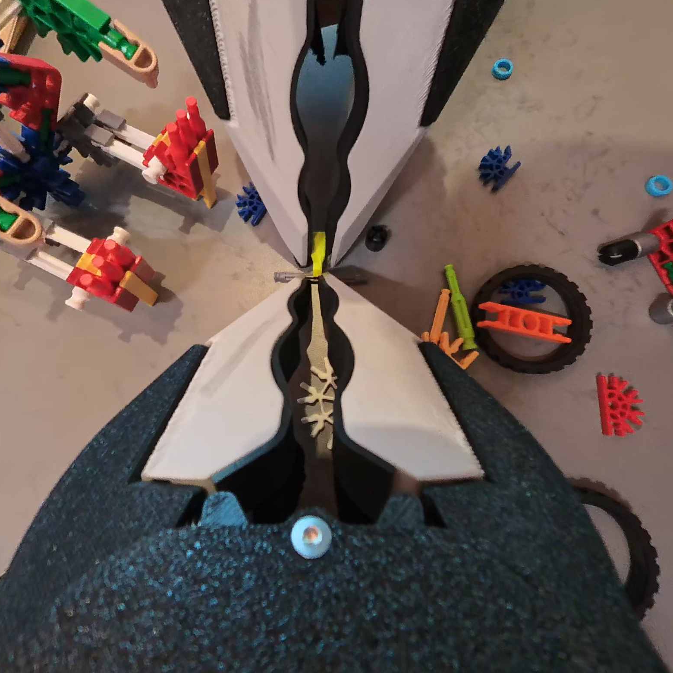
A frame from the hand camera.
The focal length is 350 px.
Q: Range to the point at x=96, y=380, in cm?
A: roughly 14.5 centimetres
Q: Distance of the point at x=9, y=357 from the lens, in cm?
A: roughly 14.5 centimetres
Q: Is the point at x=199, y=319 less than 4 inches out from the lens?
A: no
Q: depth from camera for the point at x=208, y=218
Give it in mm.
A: roughly 157 millimetres
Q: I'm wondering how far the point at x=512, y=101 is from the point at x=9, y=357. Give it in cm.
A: roughly 26.2 centimetres
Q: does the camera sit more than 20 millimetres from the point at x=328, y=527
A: yes
